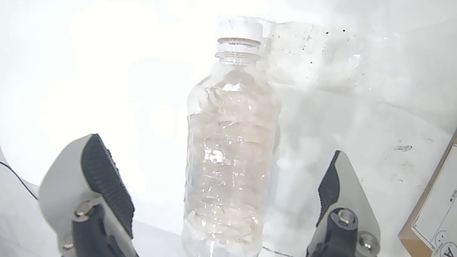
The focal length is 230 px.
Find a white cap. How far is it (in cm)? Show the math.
Location: (237, 27)
Opposite edges: (218, 26), (262, 30)
Span in the image = √((262 − 218)² + (30 − 26)²) = 44 px
True span ≈ 2.8 cm
Distance from the camera = focal length × true span ÷ span in the image = 230 × 2.8 ÷ 44 = 14.6 cm
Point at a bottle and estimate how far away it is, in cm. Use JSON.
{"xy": [233, 106], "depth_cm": 13.6}
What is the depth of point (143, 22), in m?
0.19
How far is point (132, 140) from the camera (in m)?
0.23
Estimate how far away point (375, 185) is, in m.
0.19
